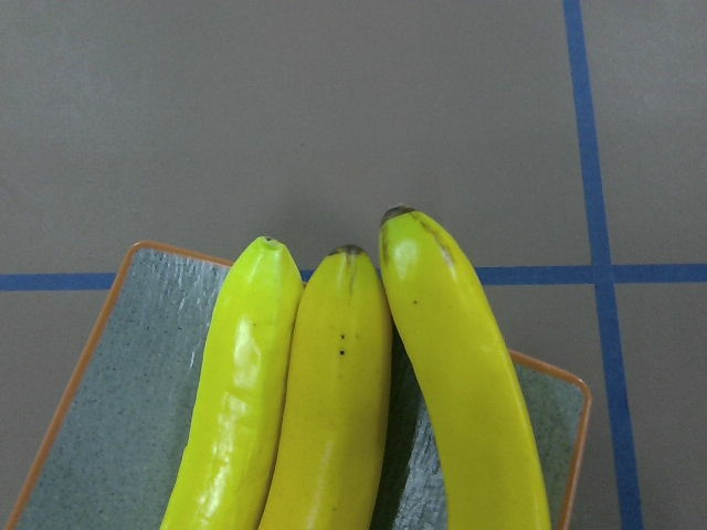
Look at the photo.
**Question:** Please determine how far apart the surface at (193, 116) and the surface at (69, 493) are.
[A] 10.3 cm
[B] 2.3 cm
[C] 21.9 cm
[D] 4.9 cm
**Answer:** C

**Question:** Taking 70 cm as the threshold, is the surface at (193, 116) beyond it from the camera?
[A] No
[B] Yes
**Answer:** A

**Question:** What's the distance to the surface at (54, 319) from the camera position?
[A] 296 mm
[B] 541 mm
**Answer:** A

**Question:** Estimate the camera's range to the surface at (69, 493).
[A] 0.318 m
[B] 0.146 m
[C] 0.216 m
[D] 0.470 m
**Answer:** C

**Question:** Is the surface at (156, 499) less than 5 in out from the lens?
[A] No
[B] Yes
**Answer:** A

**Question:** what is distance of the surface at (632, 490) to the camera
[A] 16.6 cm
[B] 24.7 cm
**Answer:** B

